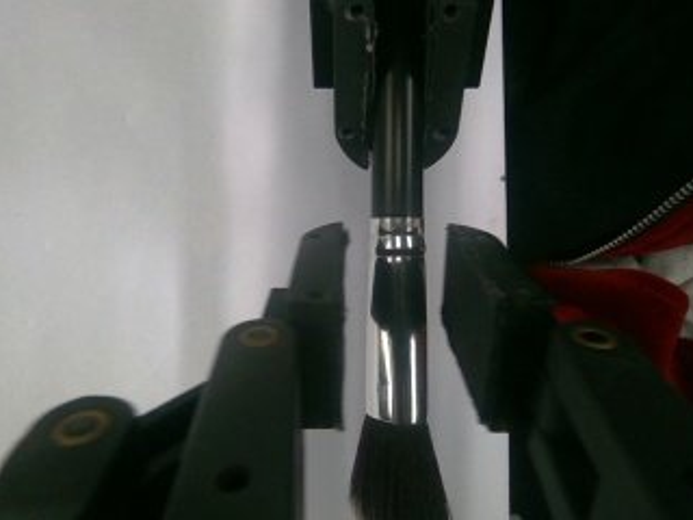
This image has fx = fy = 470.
Query: Quick one: depth of the spot at (525, 63)?
Result: roughly 0.216 metres
Query: Kindly provide the distance between the brush at pixel (395, 326) and the spot at (16, 250).
Result: roughly 0.132 metres
Query: From where this photo was taken, how far away is the brush at pixel (395, 326)?
Result: roughly 0.091 metres
Query: What's the distance to the spot at (252, 109) from the camera position?
Result: roughly 0.173 metres
